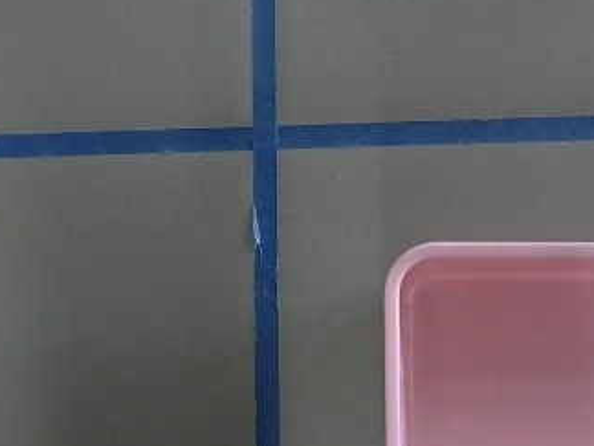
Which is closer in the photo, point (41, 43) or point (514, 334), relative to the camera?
point (514, 334)

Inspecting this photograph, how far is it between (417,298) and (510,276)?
0.128 ft

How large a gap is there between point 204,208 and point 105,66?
0.07 metres

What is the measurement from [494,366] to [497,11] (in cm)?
14.6

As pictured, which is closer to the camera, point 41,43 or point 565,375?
point 565,375

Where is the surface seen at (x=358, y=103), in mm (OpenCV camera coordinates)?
(26, -50, 353)

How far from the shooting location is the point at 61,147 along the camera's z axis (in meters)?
0.36

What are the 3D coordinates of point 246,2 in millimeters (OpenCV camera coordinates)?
(-21, -94, 360)

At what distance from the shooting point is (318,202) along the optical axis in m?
0.35

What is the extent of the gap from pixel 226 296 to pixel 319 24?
0.12 m

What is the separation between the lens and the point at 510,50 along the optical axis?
0.35m

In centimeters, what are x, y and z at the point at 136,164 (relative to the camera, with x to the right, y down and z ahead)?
(-6.8, -2.5, 36.1)

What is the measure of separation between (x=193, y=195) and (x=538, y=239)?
0.14 m

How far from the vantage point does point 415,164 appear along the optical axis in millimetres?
350

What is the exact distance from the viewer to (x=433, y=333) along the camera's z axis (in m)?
0.34

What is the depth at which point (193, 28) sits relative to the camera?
361mm

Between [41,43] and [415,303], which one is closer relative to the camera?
[415,303]

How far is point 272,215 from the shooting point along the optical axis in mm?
355

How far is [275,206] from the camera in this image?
355mm

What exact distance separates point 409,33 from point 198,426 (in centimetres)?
18.5

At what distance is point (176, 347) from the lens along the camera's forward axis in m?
0.36
